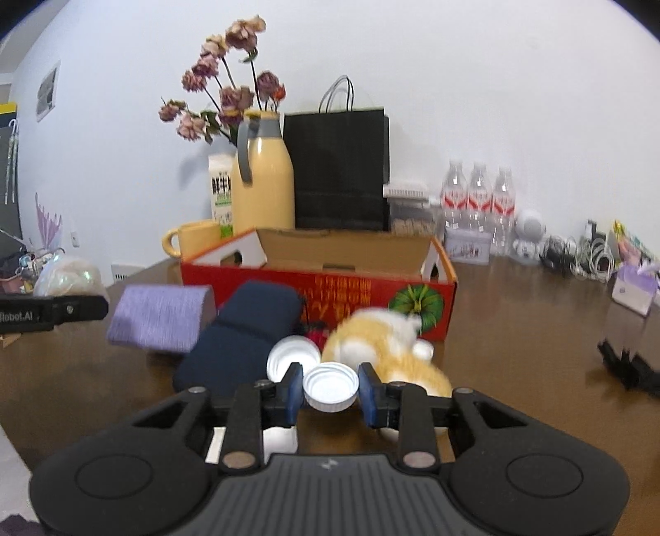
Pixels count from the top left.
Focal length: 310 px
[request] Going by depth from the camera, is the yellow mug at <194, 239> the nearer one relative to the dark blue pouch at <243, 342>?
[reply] no
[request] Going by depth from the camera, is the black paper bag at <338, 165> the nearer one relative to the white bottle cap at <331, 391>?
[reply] no
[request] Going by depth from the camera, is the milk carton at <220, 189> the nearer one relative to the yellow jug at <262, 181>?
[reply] no
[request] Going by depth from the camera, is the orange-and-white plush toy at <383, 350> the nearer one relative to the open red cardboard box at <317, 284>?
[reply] yes
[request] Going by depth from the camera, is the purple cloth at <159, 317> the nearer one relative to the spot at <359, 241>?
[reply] yes
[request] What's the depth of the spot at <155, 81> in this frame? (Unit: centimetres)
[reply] 78.3 centimetres
